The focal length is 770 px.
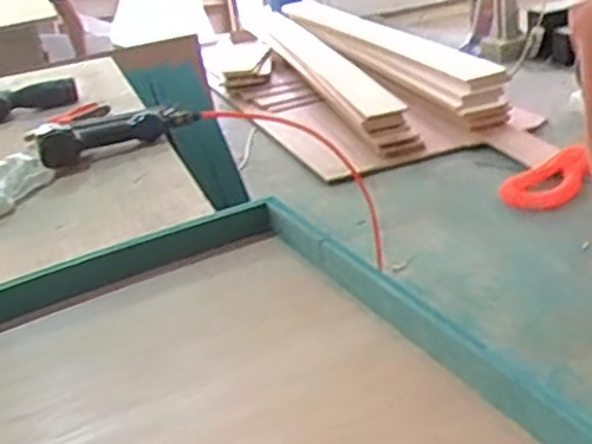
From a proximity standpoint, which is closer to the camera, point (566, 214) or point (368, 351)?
point (368, 351)

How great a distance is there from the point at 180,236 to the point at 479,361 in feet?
1.150

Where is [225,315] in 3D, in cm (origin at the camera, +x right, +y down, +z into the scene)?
(-6.1, 8.1, 66.4)

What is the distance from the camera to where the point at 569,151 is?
105.16 inches

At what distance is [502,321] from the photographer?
6.708ft

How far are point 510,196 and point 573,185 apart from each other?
8.10 inches

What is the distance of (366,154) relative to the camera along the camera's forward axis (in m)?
2.963

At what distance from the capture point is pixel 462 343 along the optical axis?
549 mm

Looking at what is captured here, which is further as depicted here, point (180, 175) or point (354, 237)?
point (354, 237)

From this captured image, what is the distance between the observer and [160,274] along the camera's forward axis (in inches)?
29.91

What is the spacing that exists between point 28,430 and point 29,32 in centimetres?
213.5

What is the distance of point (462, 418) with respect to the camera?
51.6 centimetres

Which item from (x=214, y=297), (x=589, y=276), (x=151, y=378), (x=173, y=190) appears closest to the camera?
(x=151, y=378)

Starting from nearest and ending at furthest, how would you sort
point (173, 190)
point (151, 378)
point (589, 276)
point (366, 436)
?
point (366, 436)
point (151, 378)
point (173, 190)
point (589, 276)

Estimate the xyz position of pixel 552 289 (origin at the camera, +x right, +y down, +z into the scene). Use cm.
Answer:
(72.0, 18.9, 218.5)

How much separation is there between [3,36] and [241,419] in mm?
2282

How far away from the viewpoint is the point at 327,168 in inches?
113.97

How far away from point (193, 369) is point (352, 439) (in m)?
0.149

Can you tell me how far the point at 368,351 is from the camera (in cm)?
59.9

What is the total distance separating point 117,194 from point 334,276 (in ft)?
1.457

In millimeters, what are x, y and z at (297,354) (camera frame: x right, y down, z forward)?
(1, 104, 605)

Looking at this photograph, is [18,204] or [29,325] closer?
[29,325]

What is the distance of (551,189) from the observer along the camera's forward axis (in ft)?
8.518
